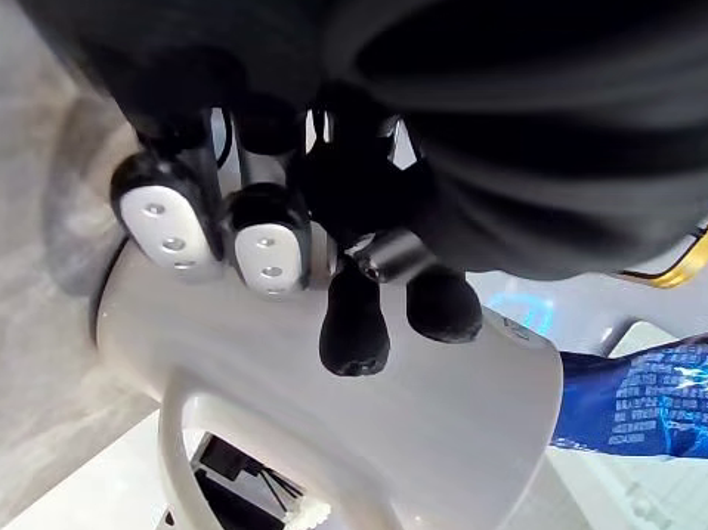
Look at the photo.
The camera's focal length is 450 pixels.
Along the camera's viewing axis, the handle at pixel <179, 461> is 11.2 cm out.
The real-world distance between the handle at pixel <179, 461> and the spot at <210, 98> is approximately 9.0 cm.
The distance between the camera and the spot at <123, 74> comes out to 6.8 cm.
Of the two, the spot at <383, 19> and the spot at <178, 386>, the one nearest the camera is the spot at <383, 19>.
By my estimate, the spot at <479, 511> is 11.5 cm from the camera.
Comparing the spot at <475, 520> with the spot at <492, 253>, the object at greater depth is the spot at <475, 520>.
